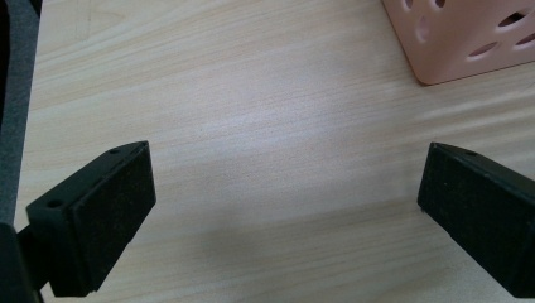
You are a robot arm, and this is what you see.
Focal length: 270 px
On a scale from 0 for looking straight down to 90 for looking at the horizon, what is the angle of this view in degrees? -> 19°.
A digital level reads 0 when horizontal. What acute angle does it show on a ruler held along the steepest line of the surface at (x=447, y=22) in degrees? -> 86°.
